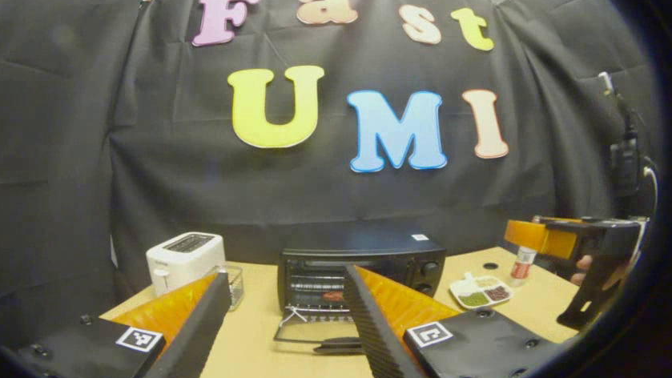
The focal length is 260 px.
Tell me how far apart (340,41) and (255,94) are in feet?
1.436

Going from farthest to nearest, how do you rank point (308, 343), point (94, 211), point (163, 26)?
point (163, 26), point (94, 211), point (308, 343)

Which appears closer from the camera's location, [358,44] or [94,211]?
[94,211]

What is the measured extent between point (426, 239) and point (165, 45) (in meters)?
1.306

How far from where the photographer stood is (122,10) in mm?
610

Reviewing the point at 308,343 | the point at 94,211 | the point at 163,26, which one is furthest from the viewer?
the point at 163,26

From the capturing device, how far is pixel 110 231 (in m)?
0.769

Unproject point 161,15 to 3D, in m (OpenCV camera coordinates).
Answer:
(-0.826, -0.977, 0.767)

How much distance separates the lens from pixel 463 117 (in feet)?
3.041

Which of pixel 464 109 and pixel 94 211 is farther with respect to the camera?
pixel 464 109

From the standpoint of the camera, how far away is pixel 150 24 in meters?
0.761

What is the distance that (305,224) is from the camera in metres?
0.880

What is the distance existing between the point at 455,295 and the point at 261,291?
0.540m

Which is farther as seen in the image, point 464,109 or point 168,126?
point 464,109

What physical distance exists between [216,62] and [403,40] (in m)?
0.803

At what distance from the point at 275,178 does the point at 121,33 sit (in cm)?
107.8

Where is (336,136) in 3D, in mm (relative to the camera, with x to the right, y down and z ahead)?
(6, -206, 878)

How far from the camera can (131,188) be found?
768 millimetres

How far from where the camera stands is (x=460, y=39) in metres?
0.935

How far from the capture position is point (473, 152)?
0.925 metres

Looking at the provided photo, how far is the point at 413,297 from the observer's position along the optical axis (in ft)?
0.385

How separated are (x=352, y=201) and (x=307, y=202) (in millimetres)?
158

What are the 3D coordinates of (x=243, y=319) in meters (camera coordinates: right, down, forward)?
(-0.196, 0.369, 0.518)
